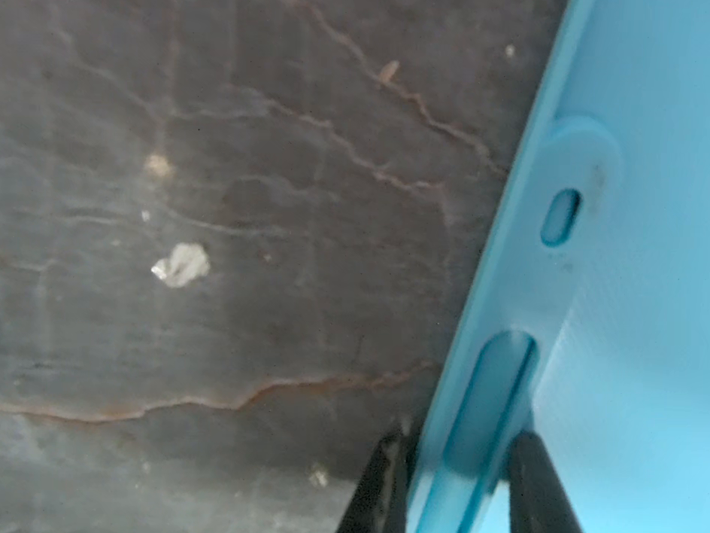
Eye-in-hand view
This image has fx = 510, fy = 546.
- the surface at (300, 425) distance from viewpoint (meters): 0.095
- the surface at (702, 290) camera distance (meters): 0.078
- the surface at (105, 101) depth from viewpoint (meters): 0.073
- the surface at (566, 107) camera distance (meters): 0.067
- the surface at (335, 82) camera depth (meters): 0.069
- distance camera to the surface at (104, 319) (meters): 0.088
